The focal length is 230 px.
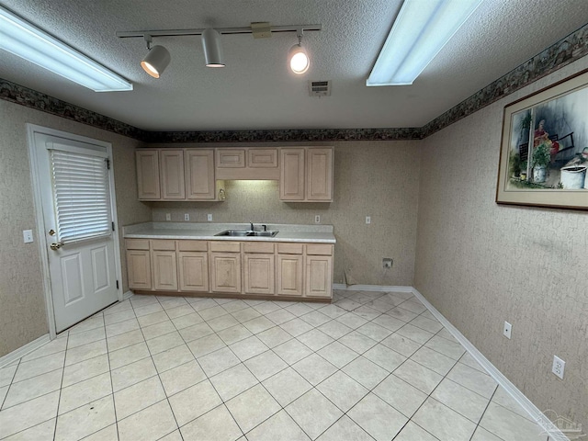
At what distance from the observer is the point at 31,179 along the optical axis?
2.21 metres

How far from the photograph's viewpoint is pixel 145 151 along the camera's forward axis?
3.45 meters

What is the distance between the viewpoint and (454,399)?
1695 mm

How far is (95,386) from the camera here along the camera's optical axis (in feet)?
5.86

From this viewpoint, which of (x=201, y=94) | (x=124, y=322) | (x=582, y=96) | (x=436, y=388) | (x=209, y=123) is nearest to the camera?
(x=582, y=96)

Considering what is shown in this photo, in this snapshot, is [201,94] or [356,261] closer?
[201,94]

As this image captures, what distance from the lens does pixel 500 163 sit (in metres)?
1.89

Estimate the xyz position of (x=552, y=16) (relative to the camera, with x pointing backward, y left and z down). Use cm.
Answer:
(-124, -139, -110)

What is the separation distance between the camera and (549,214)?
1511 millimetres

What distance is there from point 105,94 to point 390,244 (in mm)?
3931

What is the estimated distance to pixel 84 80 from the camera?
193 cm

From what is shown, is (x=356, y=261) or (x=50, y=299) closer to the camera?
(x=50, y=299)

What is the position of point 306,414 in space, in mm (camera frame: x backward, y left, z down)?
(-1563, -84, 1321)

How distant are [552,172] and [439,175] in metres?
1.42

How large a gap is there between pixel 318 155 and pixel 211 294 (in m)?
2.54

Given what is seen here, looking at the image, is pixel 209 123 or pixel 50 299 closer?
pixel 50 299

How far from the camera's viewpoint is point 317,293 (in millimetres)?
3170

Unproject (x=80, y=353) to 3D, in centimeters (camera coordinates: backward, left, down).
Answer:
(-216, 201, 125)

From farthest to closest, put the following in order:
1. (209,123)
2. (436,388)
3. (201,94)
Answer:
1. (209,123)
2. (201,94)
3. (436,388)

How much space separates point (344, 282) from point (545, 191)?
2592 millimetres

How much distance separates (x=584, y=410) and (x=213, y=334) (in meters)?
2.75

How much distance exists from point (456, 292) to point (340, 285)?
1.59 meters

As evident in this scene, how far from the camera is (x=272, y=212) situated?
12.2 feet
